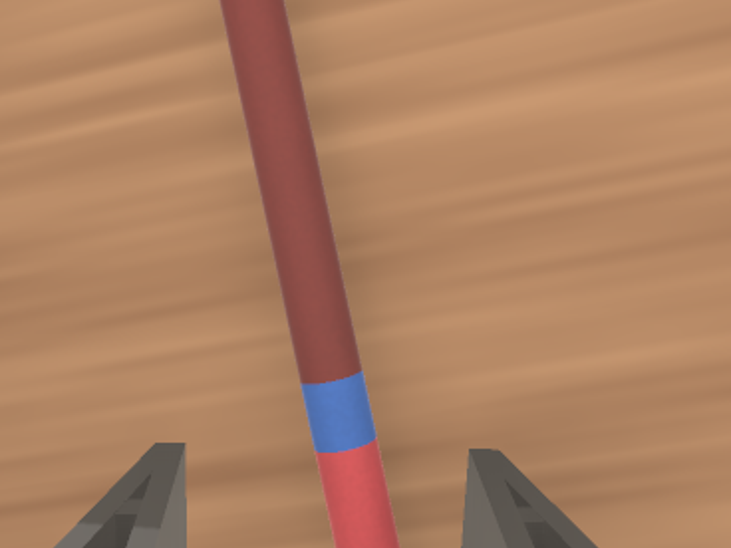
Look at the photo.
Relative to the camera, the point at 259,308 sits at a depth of 11.8 centimetres.
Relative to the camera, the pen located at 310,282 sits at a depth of 10.9 centimetres.
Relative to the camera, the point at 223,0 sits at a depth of 10.8 centimetres.
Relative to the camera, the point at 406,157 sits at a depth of 11.4 centimetres.
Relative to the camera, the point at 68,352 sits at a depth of 12.3 centimetres.
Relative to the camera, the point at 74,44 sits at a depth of 11.8 centimetres.
